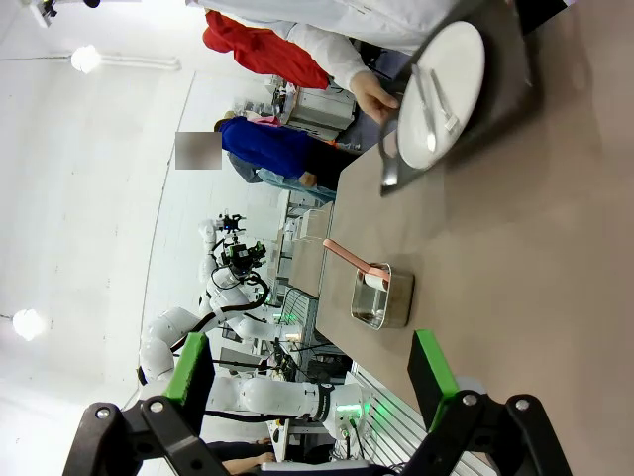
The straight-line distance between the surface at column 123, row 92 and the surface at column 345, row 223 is 15.4 ft.
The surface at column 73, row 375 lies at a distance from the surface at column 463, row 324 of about 17.9 ft.
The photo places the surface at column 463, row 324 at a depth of 1.6 ft.
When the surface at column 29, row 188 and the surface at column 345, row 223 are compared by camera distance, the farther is the surface at column 29, row 188.
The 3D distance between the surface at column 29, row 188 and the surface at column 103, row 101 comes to 5.4 ft.
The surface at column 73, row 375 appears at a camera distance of 13.4 ft.
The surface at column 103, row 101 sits 13.8 ft from the camera.
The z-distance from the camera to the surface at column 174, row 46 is 13.3 ft.
